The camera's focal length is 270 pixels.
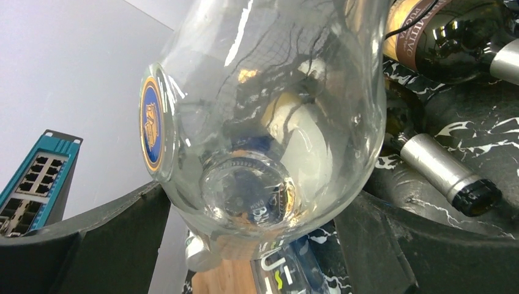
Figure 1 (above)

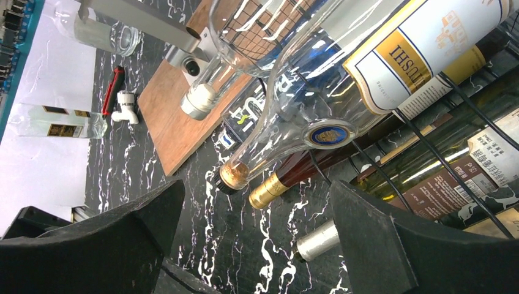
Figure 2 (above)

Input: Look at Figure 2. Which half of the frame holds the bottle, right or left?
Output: left
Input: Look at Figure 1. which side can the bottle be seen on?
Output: right
